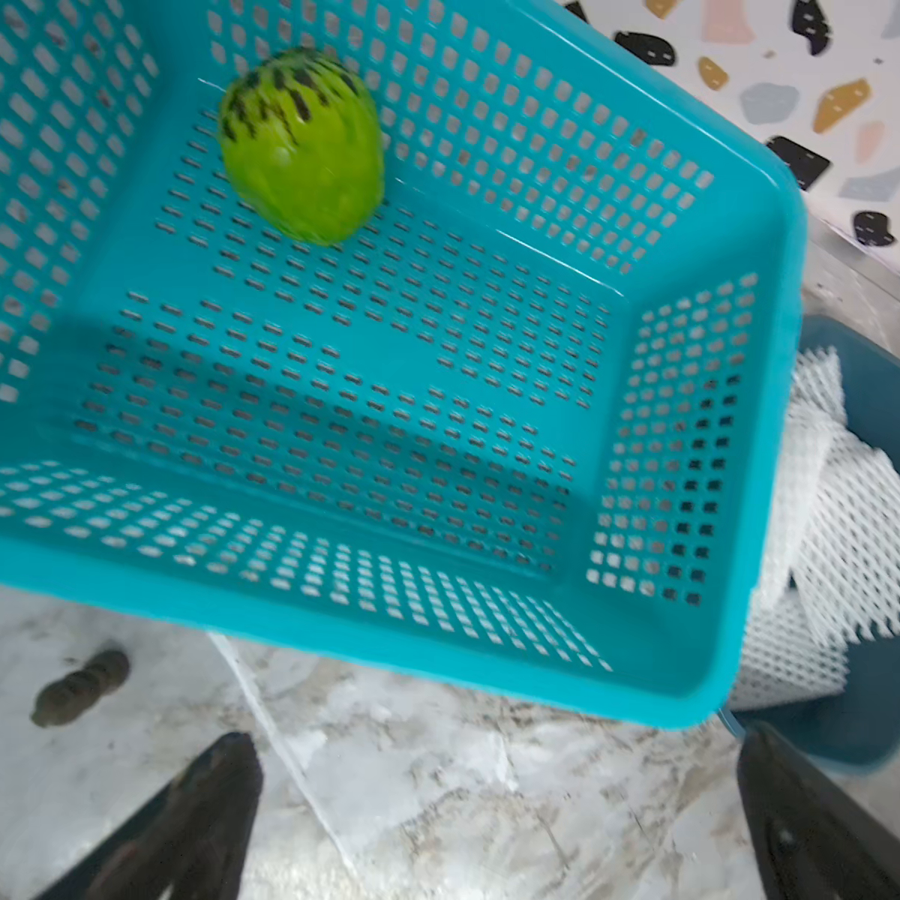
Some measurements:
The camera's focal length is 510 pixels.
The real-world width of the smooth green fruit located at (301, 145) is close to 6.7 cm.
